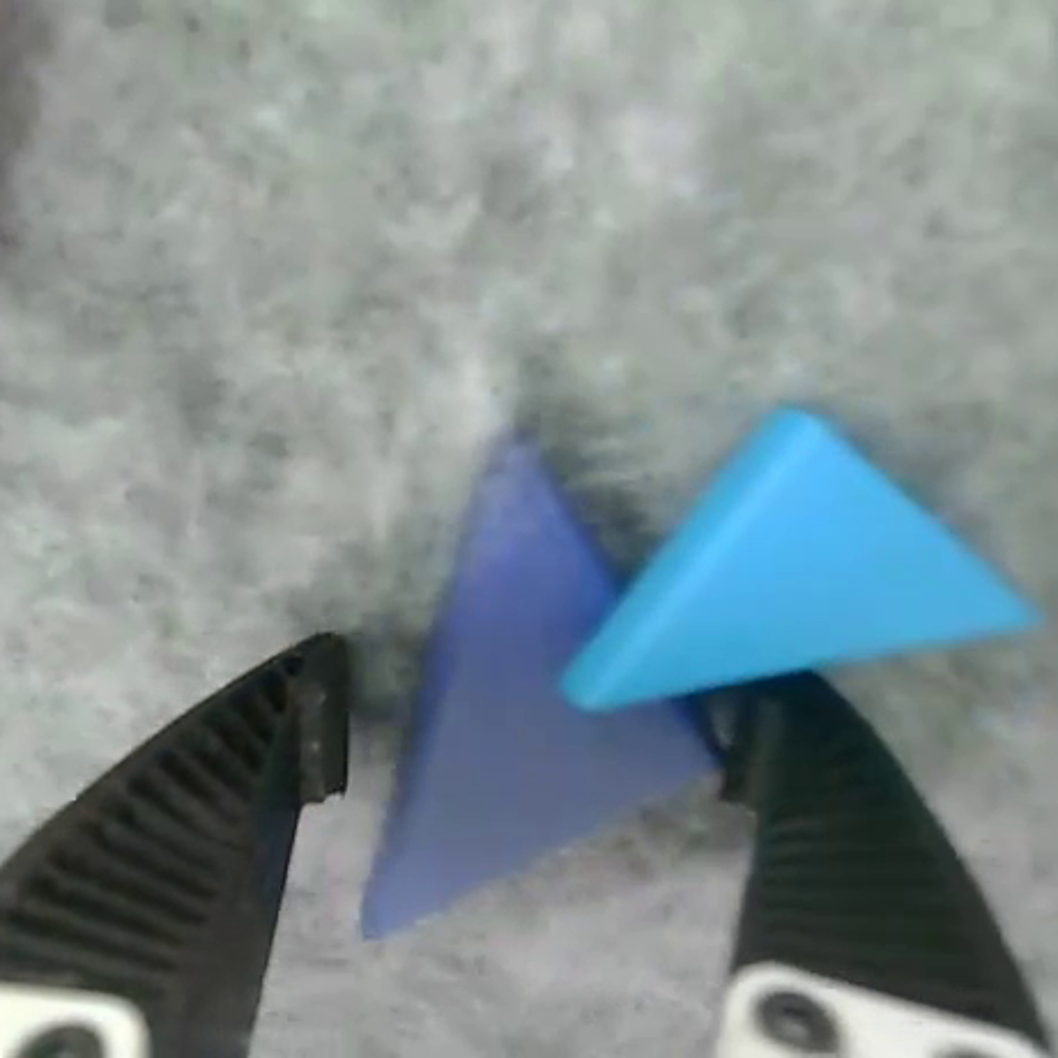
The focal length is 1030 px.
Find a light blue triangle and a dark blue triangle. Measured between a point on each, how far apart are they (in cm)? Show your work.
Light blue triangle: pixel (787, 562), depth: about 9.6 cm
Dark blue triangle: pixel (479, 780), depth: about 11.4 cm
Offset across the image: about 3.7 cm
Depth offset = 11.4 - 9.6 = 1.8 cm
Total distance = sqrt(offset across the image^2 + depth offset^2) = sqrt(3.7^2 + 1.8^2) = 4.1 cm
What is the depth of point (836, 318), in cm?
9.5
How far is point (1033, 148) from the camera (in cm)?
8.7
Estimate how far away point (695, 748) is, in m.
0.11
